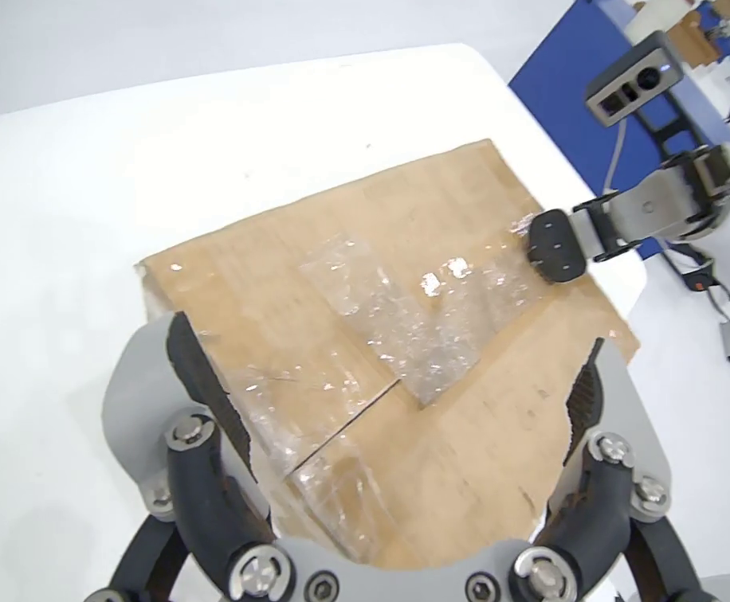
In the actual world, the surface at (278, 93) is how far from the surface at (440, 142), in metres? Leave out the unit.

0.241

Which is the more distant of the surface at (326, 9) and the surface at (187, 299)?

surface at (326, 9)

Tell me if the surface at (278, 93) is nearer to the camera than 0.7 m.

Yep.

